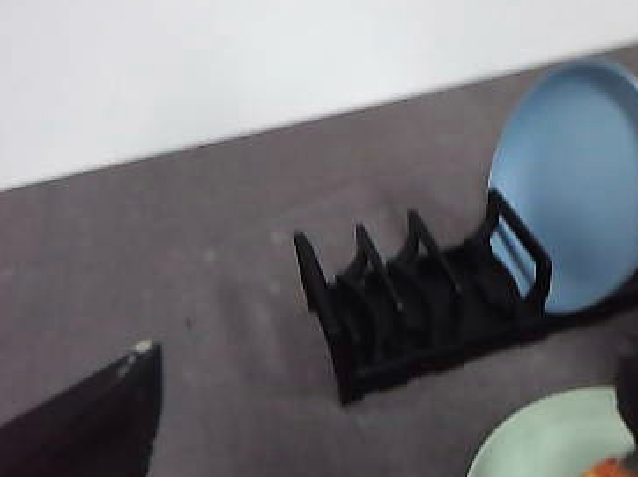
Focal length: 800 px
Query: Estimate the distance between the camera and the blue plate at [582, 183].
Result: Estimated at 62.2 cm.
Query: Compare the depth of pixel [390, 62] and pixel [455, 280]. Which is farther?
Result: Pixel [390, 62] is the more distant one.
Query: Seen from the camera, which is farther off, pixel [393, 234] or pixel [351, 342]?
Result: I'd go with pixel [393, 234].
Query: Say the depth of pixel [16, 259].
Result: Close to 79.4 cm.
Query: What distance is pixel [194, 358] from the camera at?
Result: Around 66.3 cm.
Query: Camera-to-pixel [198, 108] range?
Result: 89.2 cm.
